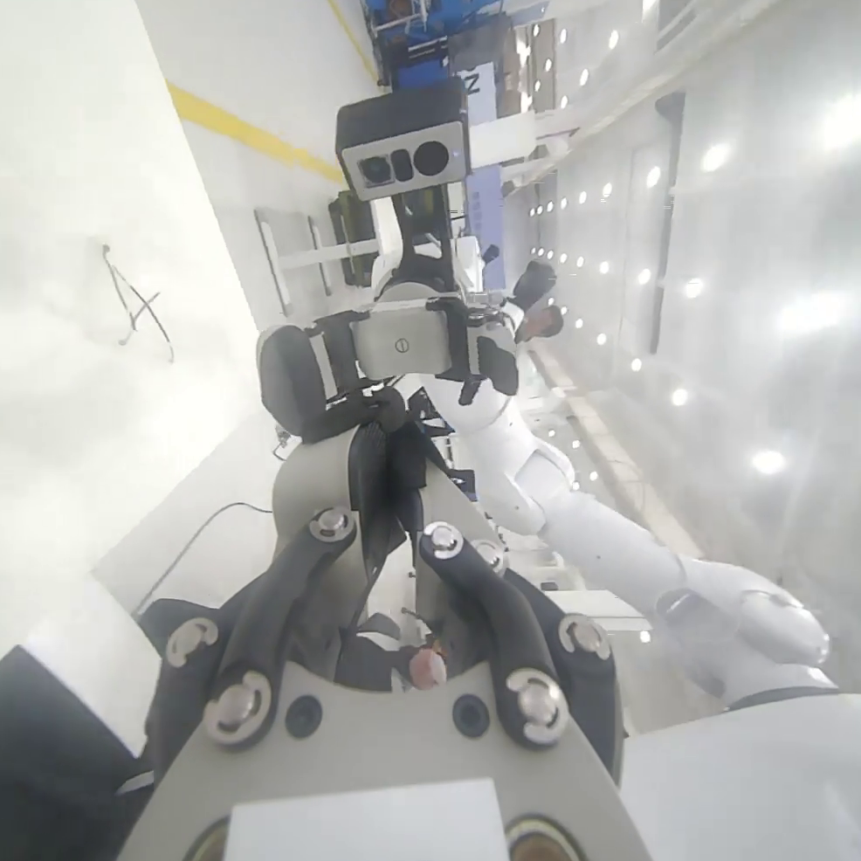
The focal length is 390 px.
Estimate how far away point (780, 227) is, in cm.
377.0
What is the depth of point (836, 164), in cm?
334.3
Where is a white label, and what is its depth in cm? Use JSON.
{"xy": [421, 843], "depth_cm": 4.6}
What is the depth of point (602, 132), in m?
5.66
